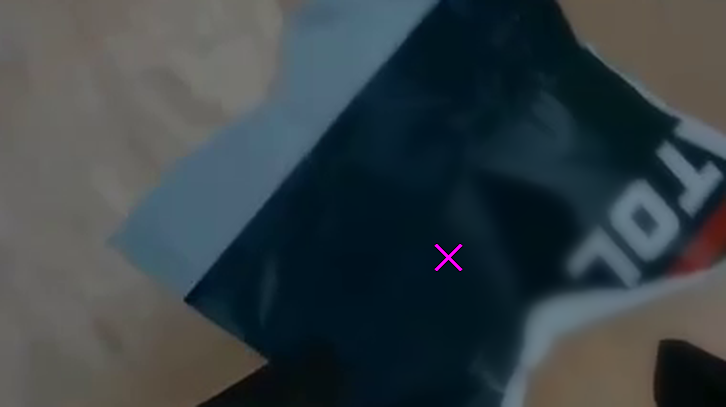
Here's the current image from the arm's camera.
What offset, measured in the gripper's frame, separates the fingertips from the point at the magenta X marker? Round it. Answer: 1 cm left, 1 cm up and 4 cm forward.
